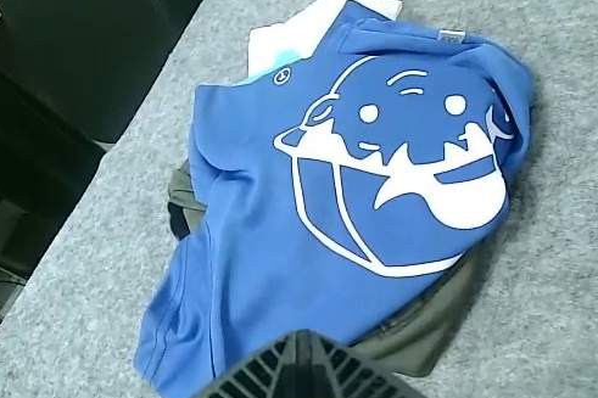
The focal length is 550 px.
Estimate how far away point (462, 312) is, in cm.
26.9
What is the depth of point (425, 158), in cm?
26.2
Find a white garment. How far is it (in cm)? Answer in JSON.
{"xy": [299, 37], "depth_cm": 36.9}
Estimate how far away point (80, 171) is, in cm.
108.7
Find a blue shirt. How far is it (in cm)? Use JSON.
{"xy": [350, 171], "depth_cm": 26.6}
